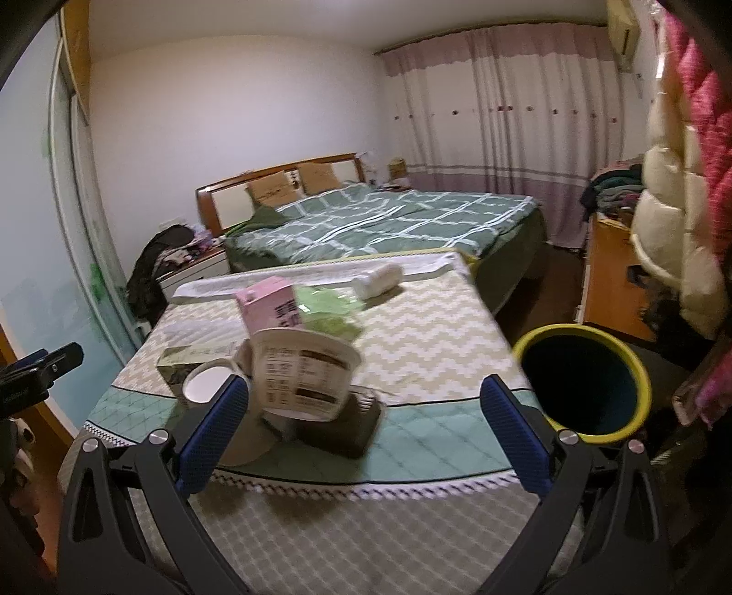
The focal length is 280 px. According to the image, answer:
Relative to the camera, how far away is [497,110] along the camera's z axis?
2.239 metres

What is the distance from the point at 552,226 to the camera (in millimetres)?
2358

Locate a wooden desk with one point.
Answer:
[613,279]

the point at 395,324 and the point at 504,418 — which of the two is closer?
the point at 504,418

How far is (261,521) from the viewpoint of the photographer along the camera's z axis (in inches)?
6.33

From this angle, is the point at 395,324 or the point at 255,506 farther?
the point at 395,324

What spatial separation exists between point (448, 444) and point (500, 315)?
65.78 inches

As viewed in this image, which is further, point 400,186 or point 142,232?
point 400,186

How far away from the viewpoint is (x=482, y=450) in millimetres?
198

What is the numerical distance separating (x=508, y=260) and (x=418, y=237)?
50.0 cm

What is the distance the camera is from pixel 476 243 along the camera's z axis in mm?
1095

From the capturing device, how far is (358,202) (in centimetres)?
238.0

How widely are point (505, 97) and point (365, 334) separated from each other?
3.140 metres

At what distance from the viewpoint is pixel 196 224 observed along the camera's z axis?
2.092 meters

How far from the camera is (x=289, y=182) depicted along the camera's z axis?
2455mm

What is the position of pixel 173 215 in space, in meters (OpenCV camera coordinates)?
(-1.641, -0.722, 1.953)

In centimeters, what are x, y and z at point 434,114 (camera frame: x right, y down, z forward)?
(85.3, -221.8, 276.6)

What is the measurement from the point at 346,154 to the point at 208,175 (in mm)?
1609

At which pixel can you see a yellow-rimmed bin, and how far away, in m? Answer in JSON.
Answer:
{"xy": [581, 380], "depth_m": 0.363}

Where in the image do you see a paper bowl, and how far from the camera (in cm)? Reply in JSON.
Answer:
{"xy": [302, 375], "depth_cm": 18.2}
